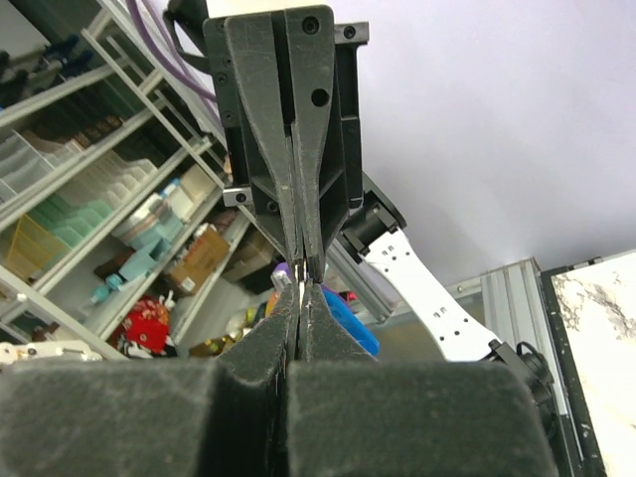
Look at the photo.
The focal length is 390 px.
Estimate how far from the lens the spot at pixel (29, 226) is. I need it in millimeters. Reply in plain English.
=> From the look of it, the spot at pixel (29, 226) is 1690mm from the camera.
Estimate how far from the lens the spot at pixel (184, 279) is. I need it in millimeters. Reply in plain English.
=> From the look of it, the spot at pixel (184, 279) is 2198mm from the camera.
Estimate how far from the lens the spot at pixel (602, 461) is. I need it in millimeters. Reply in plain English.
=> From the look of it, the spot at pixel (602, 461) is 420mm from the camera.
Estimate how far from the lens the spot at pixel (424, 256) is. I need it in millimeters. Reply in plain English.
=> From the look of it, the spot at pixel (424, 256) is 738mm from the camera.
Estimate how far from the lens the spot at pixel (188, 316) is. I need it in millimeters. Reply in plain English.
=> From the look of it, the spot at pixel (188, 316) is 2109mm from the camera.
